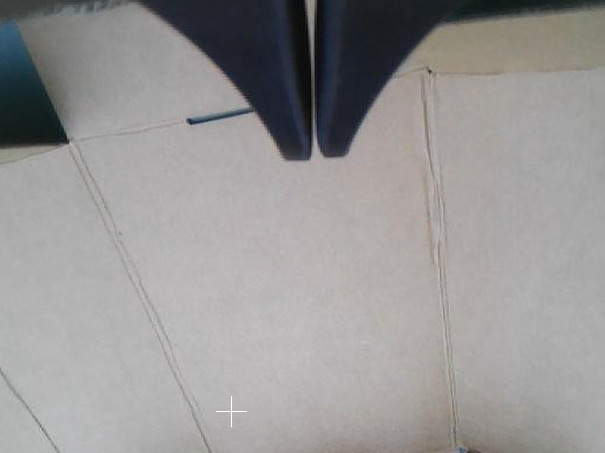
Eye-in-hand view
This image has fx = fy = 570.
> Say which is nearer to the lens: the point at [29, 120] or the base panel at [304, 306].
the point at [29, 120]
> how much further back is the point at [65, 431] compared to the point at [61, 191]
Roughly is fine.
approximately 90mm
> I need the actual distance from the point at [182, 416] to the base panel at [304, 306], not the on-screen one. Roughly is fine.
approximately 129mm
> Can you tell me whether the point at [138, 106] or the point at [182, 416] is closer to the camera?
the point at [138, 106]
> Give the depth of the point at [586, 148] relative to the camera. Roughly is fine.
approximately 267mm
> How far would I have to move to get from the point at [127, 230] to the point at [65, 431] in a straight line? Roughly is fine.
approximately 178mm
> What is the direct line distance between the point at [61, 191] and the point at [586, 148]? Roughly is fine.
approximately 265mm
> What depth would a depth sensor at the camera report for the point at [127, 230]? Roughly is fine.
approximately 325mm
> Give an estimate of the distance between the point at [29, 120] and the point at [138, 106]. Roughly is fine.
approximately 55mm
